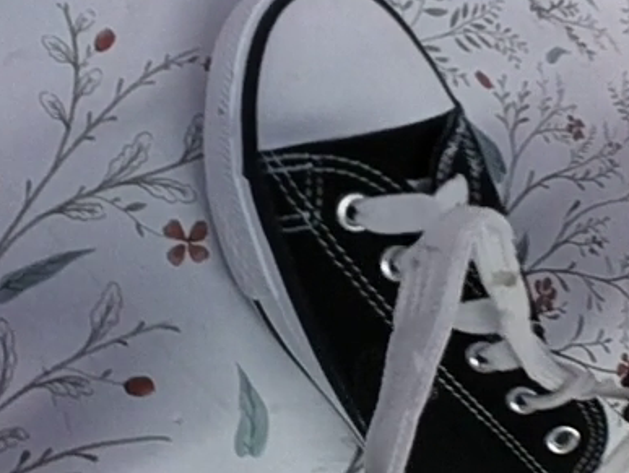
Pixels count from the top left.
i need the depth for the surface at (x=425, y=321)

Estimated at 93 mm.

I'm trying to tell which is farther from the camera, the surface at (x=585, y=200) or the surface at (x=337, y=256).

That's the surface at (x=585, y=200).

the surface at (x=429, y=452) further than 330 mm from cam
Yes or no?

No.

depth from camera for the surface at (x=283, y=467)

I'd say 155 mm.

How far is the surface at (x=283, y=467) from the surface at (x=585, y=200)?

Just about 182 mm.

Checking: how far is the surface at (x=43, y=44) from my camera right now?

It's about 142 mm away.

